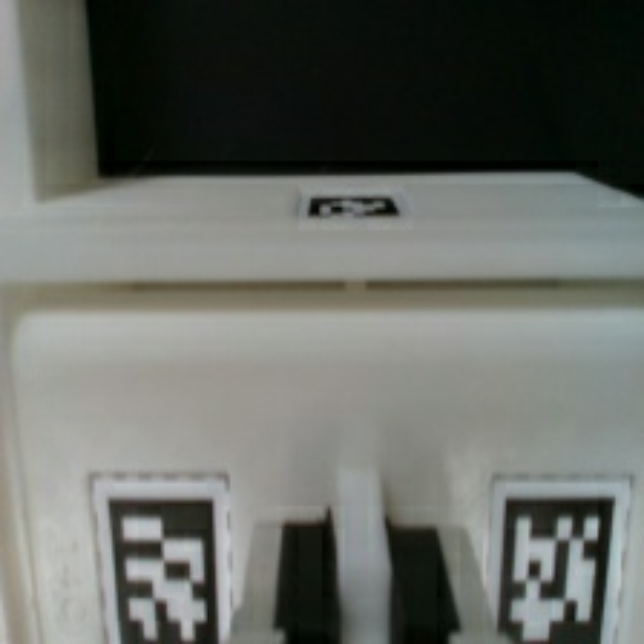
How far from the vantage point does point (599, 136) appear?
12.9 cm

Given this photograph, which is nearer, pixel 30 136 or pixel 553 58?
pixel 30 136

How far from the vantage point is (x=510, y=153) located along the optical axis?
13.0 centimetres

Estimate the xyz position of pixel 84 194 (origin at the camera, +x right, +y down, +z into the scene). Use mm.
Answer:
(-63, -18, 118)

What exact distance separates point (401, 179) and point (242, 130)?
0.046m

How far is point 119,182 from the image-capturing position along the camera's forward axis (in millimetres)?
129

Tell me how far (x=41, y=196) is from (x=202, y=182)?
40mm

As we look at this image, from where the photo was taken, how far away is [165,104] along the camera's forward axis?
0.128 m

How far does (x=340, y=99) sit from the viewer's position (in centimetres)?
12.8

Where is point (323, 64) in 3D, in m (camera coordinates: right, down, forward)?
(-0.001, -0.039, 0.126)

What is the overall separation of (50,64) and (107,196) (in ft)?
0.070

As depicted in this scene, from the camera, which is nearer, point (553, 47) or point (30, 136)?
point (30, 136)

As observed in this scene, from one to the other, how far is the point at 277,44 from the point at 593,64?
88 mm

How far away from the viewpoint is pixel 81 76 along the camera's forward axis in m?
0.122

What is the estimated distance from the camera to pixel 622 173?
5.13 inches

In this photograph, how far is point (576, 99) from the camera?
127 mm

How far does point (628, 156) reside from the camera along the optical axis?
0.130 metres

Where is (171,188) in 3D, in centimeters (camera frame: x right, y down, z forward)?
(-4.5, -2.1, 13.2)

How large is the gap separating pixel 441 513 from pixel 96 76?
11.3 centimetres
